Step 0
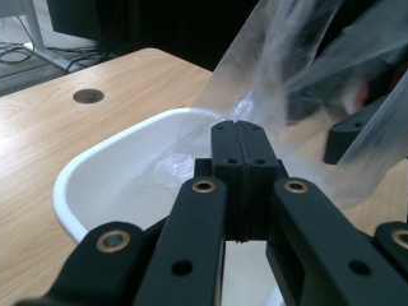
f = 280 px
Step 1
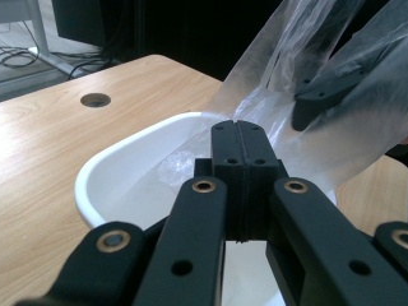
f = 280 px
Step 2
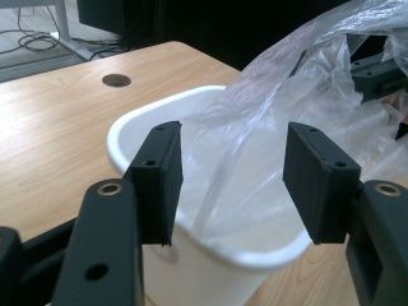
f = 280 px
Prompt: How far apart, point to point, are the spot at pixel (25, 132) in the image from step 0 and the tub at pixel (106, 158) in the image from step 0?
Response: I get 29.6 centimeters.

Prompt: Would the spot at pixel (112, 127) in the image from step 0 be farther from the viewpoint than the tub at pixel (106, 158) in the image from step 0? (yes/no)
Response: yes

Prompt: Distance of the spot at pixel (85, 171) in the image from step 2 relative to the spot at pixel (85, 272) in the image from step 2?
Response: Roughly 30.9 centimeters.

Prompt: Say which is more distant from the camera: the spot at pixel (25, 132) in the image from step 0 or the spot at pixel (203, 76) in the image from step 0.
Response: The spot at pixel (203, 76) in the image from step 0, I'd say.

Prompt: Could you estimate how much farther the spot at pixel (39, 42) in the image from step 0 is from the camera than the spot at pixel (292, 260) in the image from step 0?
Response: by 172.0 centimeters

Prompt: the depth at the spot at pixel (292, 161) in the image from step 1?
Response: Looks like 17.1 centimeters.

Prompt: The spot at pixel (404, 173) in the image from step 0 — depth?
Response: Estimated at 42.8 centimeters.

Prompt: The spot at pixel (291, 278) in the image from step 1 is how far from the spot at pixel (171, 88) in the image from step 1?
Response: ~52.4 centimeters

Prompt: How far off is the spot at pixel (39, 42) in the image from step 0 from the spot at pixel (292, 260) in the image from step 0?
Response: Around 215.0 centimeters.

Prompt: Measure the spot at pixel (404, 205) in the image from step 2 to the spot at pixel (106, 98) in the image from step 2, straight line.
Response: ~45.4 centimeters

